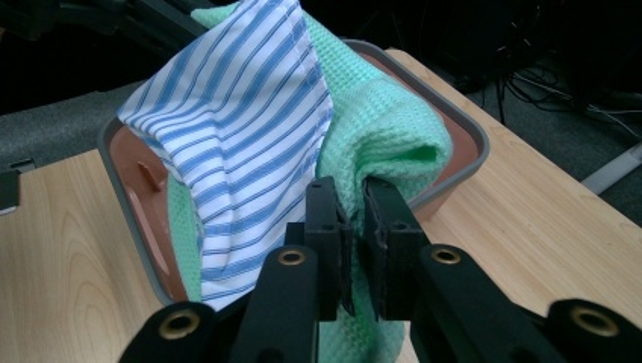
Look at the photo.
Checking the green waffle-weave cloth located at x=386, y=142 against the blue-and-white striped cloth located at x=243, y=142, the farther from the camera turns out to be the blue-and-white striped cloth.
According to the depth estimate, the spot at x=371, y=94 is 5 inches from the camera.
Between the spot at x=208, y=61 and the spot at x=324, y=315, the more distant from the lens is the spot at x=208, y=61.
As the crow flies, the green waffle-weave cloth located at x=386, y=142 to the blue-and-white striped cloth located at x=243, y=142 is 3 inches.
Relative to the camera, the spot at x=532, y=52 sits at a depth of 62 inches.
